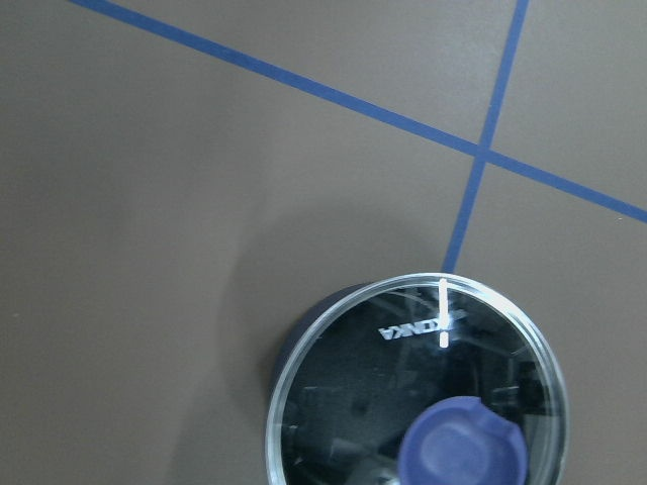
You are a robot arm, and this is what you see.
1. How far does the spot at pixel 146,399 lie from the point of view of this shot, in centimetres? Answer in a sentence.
The estimated depth of the spot at pixel 146,399 from the camera is 32.2 cm.
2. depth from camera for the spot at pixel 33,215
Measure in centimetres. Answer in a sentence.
From the viewpoint of this photo, the spot at pixel 33,215 is 31.5 cm away.
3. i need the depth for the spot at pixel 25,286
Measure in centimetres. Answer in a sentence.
Relative to the camera, the spot at pixel 25,286 sits at a depth of 31.2 cm.
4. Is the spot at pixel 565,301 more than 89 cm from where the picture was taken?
no
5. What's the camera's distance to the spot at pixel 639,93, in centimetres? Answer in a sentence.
The camera is separated from the spot at pixel 639,93 by 39.9 cm.
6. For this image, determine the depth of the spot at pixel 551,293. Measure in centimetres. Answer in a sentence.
The distance between the camera and the spot at pixel 551,293 comes out to 37.7 cm.
